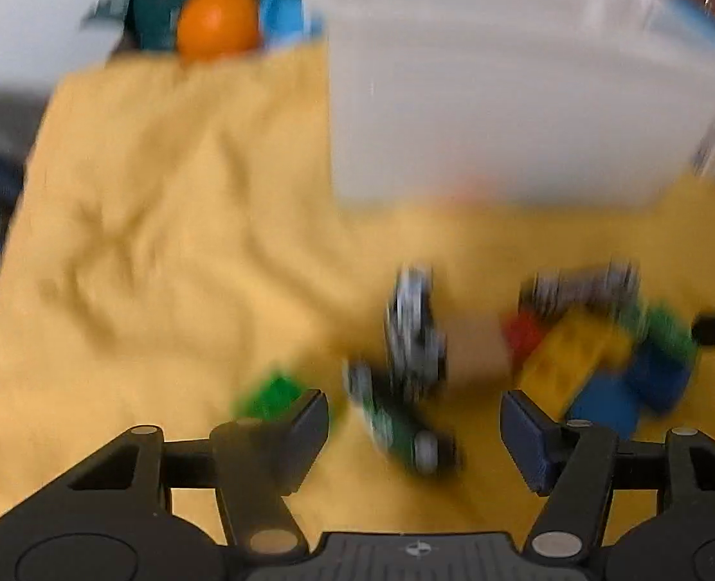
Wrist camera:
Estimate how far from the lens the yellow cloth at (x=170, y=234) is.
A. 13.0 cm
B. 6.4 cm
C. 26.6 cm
C.
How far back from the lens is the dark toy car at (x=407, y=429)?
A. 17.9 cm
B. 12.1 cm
A.
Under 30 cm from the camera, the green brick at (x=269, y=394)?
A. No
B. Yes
B.
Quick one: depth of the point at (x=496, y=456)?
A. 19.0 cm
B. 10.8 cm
A.
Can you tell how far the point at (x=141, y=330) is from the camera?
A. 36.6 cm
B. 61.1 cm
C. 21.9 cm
C.
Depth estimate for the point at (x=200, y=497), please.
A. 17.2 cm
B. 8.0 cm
A.
